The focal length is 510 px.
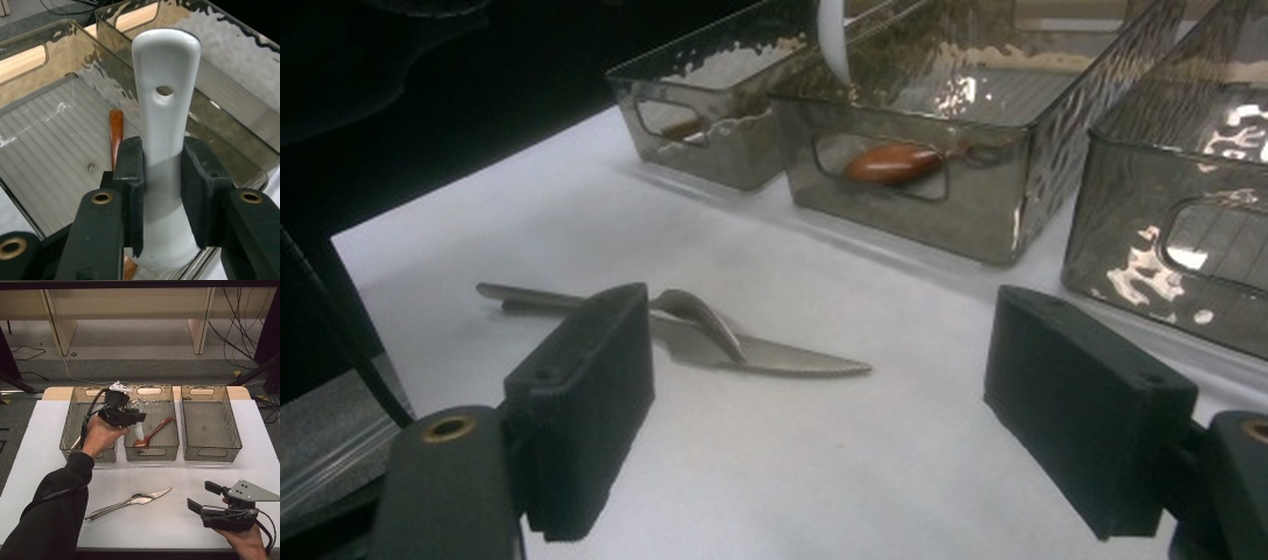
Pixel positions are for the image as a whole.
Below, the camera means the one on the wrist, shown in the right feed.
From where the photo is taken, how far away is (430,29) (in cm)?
23.6

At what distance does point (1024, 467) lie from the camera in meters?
0.178

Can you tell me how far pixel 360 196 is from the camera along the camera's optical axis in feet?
3.507

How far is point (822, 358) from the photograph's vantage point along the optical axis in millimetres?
232

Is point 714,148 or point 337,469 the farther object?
point 337,469

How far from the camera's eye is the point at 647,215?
0.374m

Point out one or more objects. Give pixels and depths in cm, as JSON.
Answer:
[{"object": "knife", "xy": [782, 353], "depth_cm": 23.8}, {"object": "metal spoon", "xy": [695, 313], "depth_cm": 26.1}]

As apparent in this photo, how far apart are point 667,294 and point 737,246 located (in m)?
0.065

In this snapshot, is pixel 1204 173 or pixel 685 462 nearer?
pixel 1204 173

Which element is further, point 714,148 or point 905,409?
point 714,148

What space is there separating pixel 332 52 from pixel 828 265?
0.816ft

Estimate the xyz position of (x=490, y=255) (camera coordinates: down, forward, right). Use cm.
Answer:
(-1.8, 37.3, -20.9)

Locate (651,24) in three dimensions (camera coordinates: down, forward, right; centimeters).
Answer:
(-60.0, 118.5, -28.6)

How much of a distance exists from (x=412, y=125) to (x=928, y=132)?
3.829 ft

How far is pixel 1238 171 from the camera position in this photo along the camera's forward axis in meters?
0.159

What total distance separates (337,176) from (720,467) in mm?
1242

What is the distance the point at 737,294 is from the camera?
0.283m

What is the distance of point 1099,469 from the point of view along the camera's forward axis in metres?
0.070
